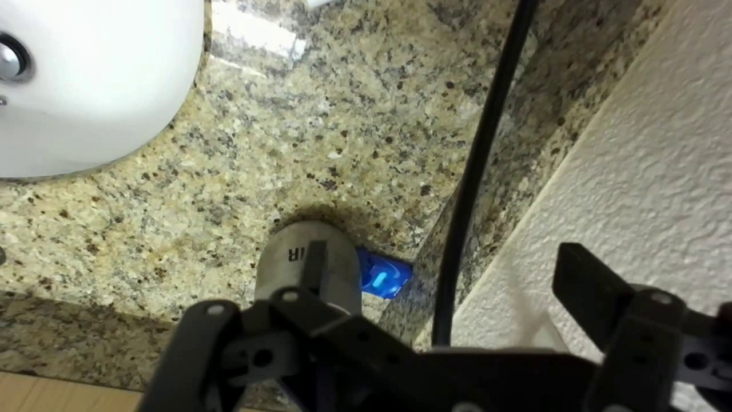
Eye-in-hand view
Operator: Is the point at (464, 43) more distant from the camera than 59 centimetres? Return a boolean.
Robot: false
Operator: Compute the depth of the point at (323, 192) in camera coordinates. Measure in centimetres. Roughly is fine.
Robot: ~36 centimetres
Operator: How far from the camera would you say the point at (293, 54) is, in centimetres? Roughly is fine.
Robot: ~29 centimetres
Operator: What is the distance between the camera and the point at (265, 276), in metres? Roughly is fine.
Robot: ~0.32 metres
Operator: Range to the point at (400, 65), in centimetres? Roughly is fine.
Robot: ~30 centimetres
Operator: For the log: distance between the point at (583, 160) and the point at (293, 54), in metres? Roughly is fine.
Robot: ~0.20 metres
